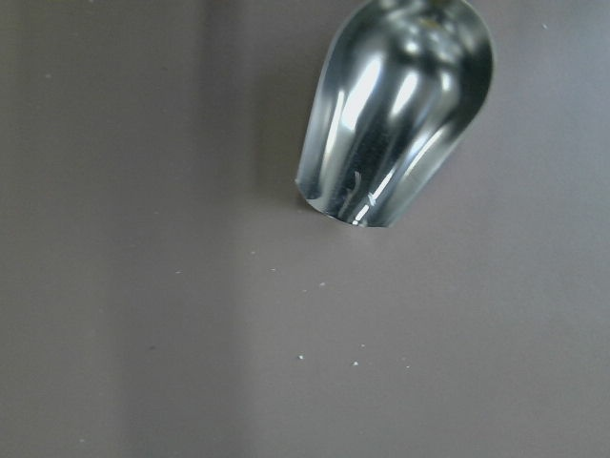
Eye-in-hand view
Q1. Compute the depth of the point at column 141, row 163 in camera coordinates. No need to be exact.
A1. Approx. 289 mm

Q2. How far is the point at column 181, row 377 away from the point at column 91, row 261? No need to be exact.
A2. Approx. 100 mm

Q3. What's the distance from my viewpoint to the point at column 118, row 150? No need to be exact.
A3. Approx. 288 mm

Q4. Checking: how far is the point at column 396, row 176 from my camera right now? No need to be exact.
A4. Approx. 276 mm

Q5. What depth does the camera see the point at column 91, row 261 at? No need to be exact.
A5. Approx. 296 mm

